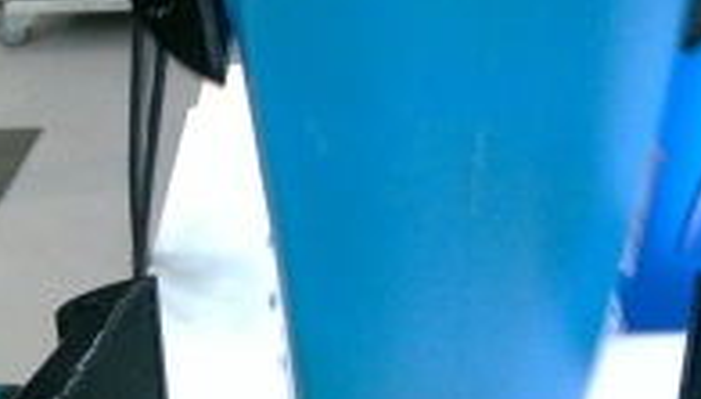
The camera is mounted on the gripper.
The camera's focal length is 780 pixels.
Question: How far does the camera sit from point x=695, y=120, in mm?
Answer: 274 millimetres

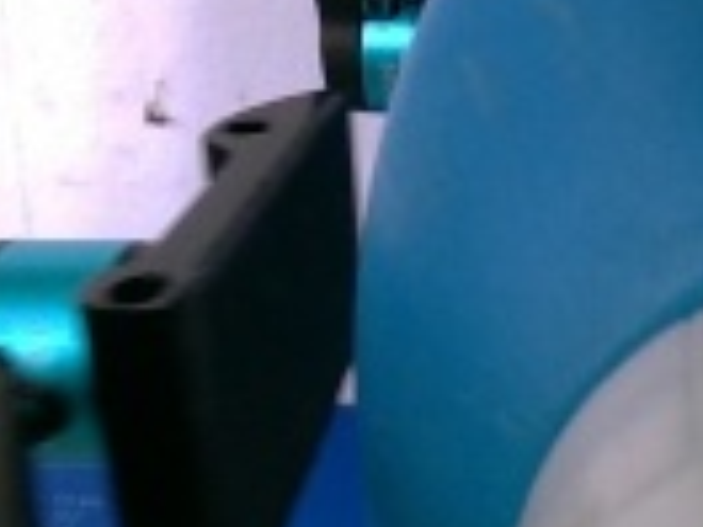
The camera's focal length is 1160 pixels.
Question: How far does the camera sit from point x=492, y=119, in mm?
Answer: 68 millimetres

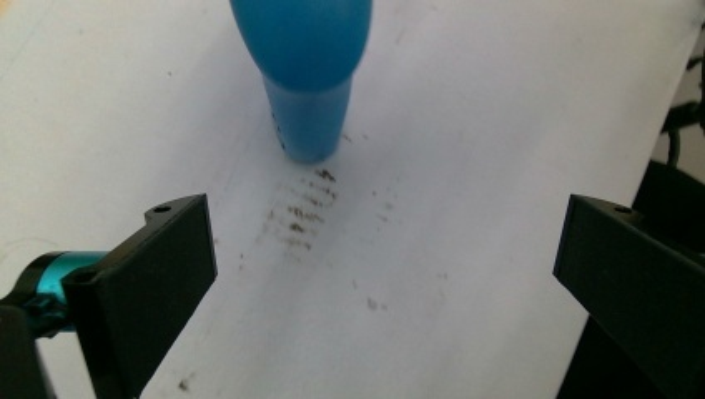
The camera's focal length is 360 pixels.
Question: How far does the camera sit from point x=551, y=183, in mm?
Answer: 296 millimetres

